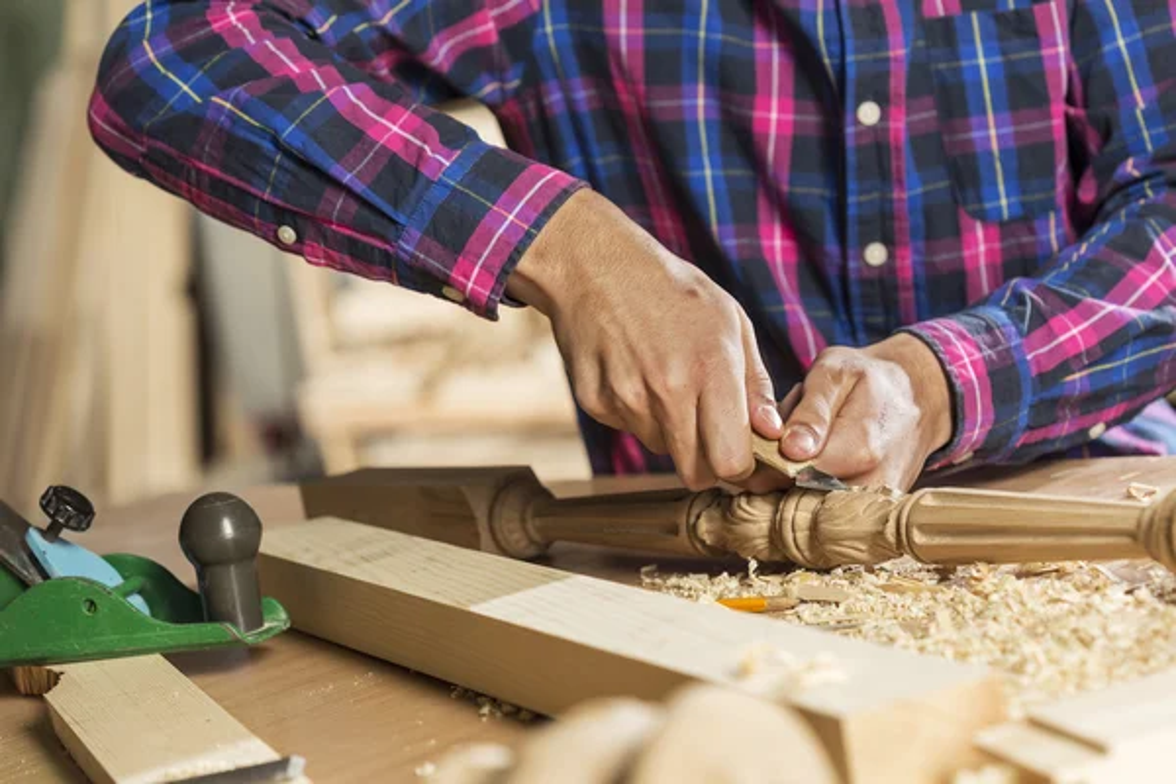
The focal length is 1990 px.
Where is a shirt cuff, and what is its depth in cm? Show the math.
Pixel: (481, 222)
Edges: (434, 277), (536, 163)
Size in pixels = sqrt((536 - 434)^2 + (277 - 163)^2) = 153 px
Actual size ≈ 9.0 cm
Depth = focal length * actual size / size in pixels = 1990 * 9.0 / 153 = 117.1 cm
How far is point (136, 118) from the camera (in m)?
1.283
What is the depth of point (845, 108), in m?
1.364
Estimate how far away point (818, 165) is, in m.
1.406
